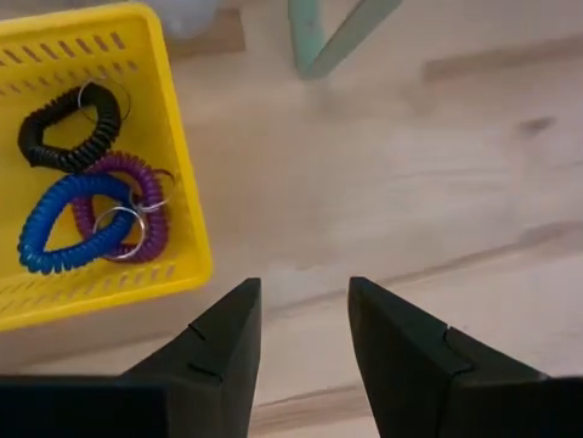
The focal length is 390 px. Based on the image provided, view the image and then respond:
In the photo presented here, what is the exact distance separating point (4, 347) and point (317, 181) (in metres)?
0.20

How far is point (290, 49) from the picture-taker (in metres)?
0.22

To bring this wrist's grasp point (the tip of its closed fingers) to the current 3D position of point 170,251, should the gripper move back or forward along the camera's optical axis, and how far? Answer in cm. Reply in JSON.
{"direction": "forward", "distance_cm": 8.4}

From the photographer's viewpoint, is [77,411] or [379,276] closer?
[77,411]

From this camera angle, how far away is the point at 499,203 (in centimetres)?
24.7

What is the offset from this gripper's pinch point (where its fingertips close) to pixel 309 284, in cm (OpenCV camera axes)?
(0.5, 1.8, 12.1)

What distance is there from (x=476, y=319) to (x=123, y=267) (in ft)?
0.70

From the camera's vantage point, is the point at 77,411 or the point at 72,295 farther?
the point at 72,295

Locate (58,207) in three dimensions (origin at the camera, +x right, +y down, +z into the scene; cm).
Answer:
(-10.4, -0.5, 17.0)

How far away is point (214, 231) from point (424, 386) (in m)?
0.17

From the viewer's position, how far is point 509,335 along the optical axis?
25.7cm

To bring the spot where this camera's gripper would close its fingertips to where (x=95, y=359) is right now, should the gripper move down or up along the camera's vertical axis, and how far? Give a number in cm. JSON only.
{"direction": "down", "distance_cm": 5.9}

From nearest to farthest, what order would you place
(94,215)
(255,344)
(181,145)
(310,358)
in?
(255,344) → (181,145) → (94,215) → (310,358)

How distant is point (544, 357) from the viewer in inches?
10.34

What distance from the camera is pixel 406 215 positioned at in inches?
9.34

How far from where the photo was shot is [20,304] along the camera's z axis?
6.55 inches

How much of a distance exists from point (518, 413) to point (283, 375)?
203mm

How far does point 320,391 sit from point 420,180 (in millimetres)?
140

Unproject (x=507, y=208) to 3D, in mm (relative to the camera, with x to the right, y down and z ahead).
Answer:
(132, -6, 248)

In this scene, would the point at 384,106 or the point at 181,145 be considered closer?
the point at 181,145

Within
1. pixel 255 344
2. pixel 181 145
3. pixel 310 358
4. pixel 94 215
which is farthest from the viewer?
pixel 310 358

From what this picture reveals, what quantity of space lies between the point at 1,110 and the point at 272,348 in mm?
195

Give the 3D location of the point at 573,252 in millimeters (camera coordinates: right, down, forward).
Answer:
(181, 21, 259)

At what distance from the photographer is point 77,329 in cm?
21.1

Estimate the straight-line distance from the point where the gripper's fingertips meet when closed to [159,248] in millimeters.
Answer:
105

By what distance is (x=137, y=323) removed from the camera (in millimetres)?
216

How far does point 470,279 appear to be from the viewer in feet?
0.81
